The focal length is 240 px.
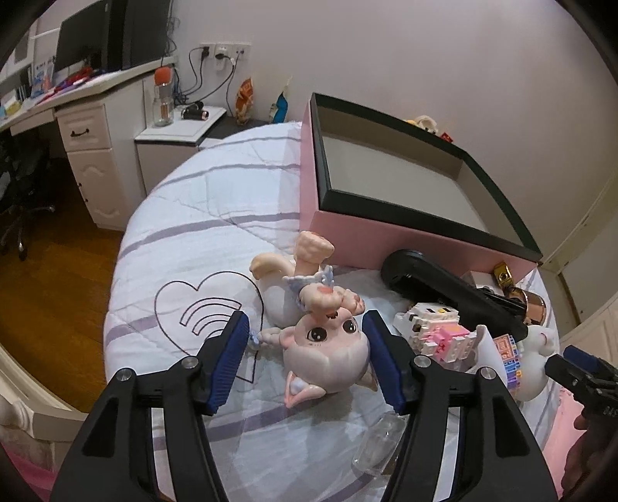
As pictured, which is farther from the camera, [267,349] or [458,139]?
[458,139]

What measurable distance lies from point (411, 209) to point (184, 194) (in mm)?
171

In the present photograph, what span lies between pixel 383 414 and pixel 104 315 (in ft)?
3.373

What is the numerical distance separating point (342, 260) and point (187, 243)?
10.8 centimetres

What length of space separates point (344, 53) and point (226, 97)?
59.9 centimetres

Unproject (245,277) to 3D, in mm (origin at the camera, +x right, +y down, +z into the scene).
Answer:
(-36, 15, 145)

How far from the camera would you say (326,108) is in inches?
11.09

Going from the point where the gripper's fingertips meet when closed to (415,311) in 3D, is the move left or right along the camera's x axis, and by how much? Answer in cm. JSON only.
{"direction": "right", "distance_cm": 6.8}

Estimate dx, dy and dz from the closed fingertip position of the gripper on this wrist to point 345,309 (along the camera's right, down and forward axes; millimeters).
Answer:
(19, -10, -29)

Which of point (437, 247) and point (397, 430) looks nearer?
point (397, 430)

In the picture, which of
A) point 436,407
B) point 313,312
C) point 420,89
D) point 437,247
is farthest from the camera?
point 420,89

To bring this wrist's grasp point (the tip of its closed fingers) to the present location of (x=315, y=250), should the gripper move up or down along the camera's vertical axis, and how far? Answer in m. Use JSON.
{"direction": "up", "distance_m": 0.036}

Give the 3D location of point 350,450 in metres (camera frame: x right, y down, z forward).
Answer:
(0.025, 0.104, 0.092)

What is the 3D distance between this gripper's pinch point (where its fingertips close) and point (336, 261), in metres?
0.051

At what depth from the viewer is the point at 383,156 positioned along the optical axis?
0.308 metres

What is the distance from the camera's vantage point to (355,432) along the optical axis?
0.100 metres

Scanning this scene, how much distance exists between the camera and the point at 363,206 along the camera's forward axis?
0.428 feet

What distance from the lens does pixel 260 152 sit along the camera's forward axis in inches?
9.53

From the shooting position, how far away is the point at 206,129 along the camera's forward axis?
2.664 feet

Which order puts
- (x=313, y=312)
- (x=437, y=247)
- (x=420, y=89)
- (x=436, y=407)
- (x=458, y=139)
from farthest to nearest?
(x=458, y=139)
(x=420, y=89)
(x=437, y=247)
(x=313, y=312)
(x=436, y=407)

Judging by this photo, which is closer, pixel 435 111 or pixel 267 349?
pixel 267 349

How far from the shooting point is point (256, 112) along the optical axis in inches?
39.92

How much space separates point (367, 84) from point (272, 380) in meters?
1.194

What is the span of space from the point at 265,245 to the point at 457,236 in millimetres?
139

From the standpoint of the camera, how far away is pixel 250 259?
0.506 feet

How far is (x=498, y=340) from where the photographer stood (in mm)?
124

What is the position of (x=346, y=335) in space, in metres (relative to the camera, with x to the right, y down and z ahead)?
(0.018, 0.034, 0.094)
